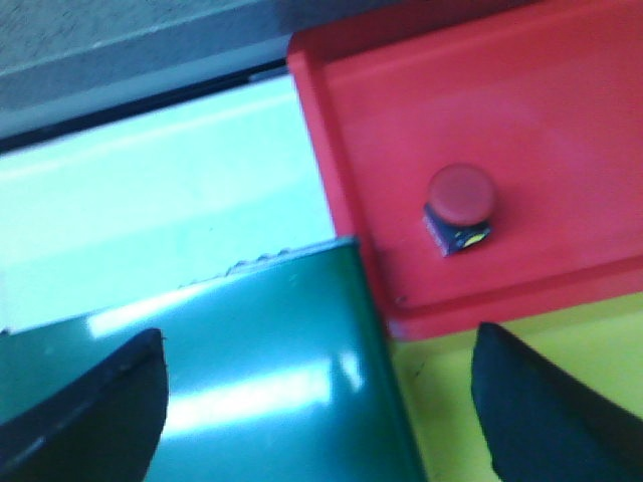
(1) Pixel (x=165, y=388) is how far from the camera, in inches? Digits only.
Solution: 4
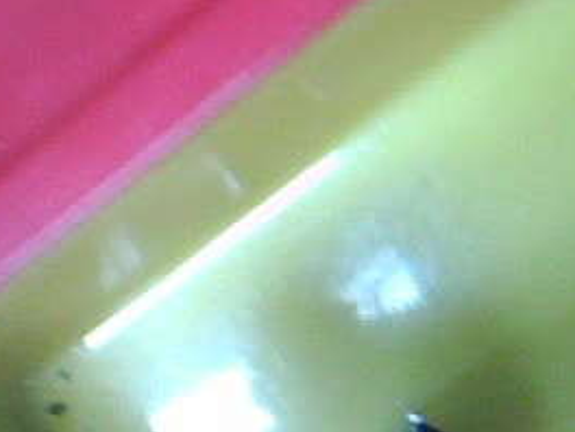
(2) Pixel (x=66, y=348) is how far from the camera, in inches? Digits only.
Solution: 8
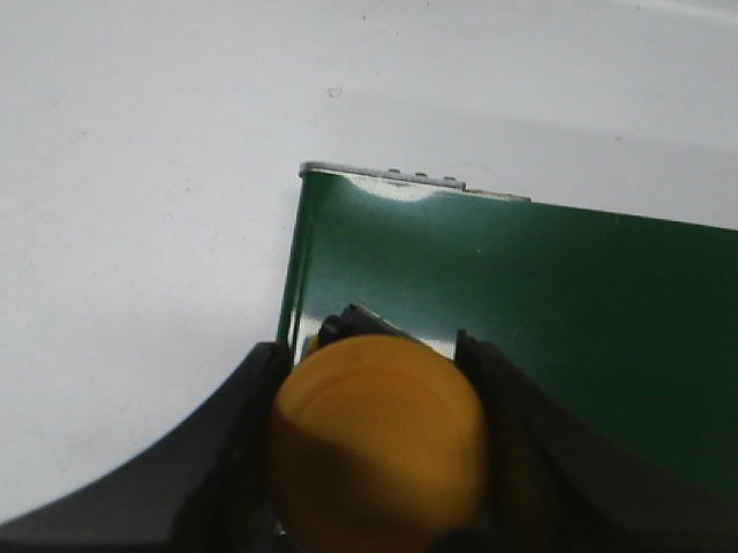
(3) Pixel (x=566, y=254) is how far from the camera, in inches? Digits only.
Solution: 11
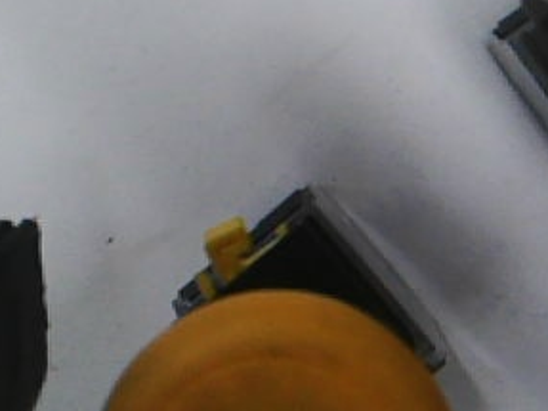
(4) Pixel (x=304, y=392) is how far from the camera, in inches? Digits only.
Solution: 4
